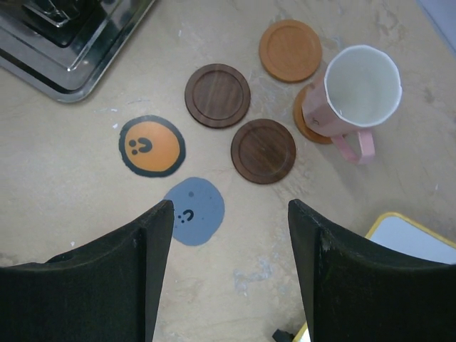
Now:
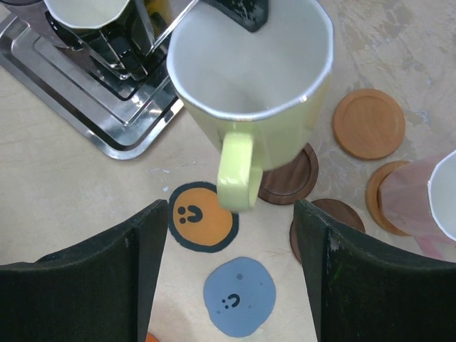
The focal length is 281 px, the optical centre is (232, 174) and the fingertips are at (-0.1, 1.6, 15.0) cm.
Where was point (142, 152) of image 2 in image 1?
[88, 94]
